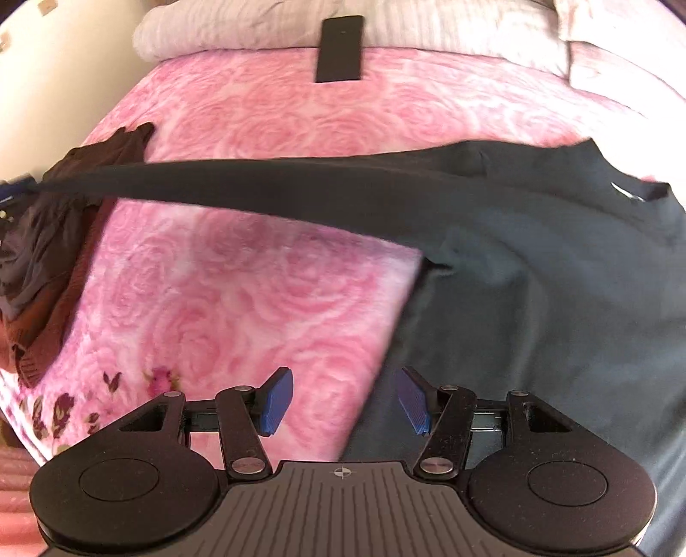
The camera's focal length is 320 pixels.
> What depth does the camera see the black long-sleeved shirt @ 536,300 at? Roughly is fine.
23 cm
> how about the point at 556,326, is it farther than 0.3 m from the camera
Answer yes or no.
No
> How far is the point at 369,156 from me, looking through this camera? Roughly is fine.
32 cm
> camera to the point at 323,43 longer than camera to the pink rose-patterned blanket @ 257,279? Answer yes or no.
Yes
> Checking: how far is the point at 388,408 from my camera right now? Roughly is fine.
22 cm
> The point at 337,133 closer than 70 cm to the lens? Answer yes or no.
Yes
